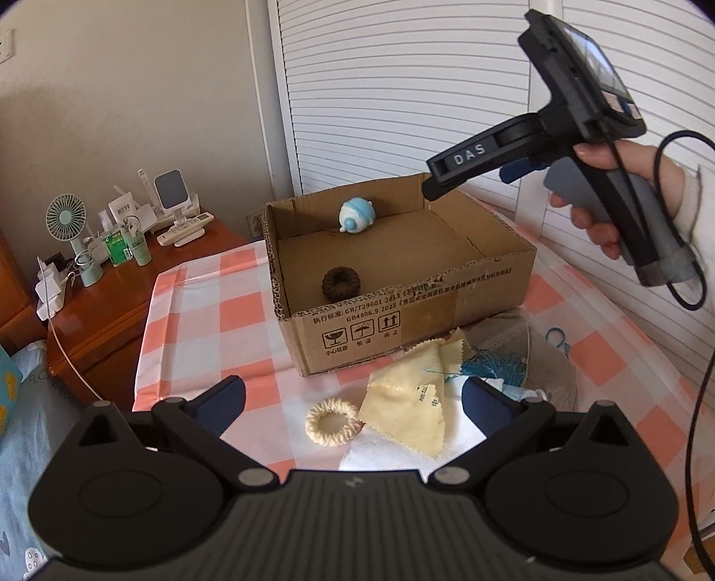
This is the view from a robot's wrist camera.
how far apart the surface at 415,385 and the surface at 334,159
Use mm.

748 millimetres

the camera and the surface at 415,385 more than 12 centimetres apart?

Yes

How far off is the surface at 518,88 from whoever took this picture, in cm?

39.2 centimetres

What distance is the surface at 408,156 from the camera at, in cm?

64.1 centimetres

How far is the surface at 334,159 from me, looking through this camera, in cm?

82.5 centimetres

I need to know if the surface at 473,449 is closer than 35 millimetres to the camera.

No

